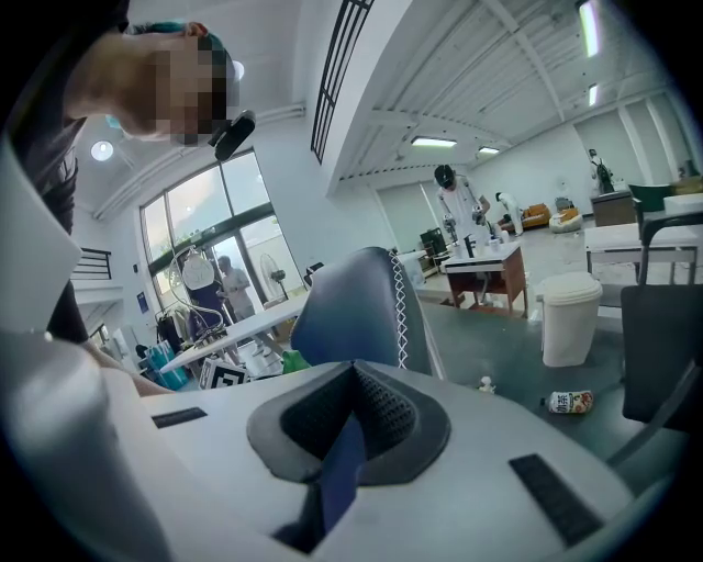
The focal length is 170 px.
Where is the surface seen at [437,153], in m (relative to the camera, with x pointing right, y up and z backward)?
(2.142, 3.228, -3.352)

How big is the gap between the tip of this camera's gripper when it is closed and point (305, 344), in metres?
0.334

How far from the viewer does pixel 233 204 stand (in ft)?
10.157

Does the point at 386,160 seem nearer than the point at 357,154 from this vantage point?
No

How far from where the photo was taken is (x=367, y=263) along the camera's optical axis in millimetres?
222

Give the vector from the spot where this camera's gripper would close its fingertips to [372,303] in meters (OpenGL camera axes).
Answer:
(0.031, 0.024, -0.096)

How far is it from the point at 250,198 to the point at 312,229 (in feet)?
5.414

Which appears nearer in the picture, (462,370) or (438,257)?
(462,370)

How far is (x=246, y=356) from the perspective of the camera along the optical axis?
281.4 cm

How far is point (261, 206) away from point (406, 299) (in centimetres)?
406.1

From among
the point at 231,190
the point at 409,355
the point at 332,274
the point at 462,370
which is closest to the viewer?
the point at 409,355

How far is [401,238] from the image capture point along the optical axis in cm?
397.1

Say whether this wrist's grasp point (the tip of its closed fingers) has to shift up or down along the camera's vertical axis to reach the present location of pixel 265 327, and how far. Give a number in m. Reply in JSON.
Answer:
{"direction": "down", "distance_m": 0.093}

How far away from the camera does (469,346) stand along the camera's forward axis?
3.120ft

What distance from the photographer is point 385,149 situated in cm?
275.0

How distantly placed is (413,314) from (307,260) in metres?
3.443

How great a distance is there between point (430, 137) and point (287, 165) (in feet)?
9.815

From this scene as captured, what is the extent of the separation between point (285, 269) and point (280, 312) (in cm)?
309.0

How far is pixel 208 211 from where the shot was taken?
2.946m

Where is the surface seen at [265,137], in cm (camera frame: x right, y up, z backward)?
(-212.8, 346.0, -302.4)

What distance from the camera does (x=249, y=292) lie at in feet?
10.777

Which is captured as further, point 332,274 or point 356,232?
point 356,232

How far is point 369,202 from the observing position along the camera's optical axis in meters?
3.708

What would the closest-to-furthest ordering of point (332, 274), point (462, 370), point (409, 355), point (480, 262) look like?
point (409, 355) < point (332, 274) < point (462, 370) < point (480, 262)

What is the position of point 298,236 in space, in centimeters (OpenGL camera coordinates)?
(-115.5, 92.1, -335.4)

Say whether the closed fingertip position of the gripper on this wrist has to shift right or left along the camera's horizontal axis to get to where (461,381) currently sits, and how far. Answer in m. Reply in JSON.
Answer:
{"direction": "right", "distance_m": 0.600}

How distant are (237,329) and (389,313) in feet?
2.237
